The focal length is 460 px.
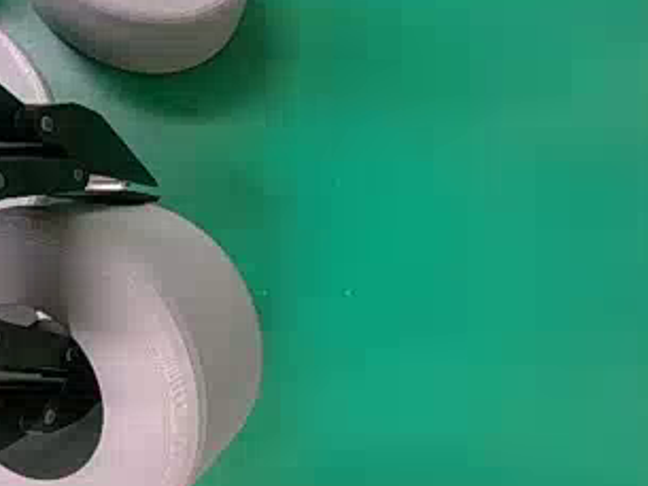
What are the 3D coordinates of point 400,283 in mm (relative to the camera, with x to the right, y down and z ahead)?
(44, 23, 261)

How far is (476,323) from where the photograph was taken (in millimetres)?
278

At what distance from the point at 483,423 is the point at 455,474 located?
0.034 metres

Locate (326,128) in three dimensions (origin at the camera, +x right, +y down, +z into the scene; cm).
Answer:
(0.1, -6.3, 25.3)

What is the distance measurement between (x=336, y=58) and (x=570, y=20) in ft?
0.647

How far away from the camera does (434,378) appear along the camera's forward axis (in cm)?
26.4

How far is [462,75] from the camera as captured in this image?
29.0 centimetres

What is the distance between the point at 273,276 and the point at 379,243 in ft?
0.210

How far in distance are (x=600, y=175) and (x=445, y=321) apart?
0.173 m

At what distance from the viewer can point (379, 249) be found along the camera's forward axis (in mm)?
258

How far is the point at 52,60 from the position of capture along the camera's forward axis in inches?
8.24

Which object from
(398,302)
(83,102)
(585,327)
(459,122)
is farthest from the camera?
(585,327)

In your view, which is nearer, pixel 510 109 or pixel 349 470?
pixel 349 470

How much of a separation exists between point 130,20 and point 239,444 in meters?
0.191

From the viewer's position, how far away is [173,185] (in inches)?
8.75

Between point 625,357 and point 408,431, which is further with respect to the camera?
point 625,357

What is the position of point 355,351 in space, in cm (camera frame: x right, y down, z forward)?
(1.8, 5.9, 24.8)

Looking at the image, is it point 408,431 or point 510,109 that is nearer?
point 408,431

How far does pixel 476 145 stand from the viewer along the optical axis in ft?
0.949

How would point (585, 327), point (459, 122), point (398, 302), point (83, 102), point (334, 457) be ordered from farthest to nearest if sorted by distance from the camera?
point (585, 327) > point (459, 122) > point (398, 302) > point (334, 457) > point (83, 102)

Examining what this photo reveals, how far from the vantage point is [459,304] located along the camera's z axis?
275mm

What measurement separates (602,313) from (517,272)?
0.083 m

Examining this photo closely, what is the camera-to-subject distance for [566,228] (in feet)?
1.023
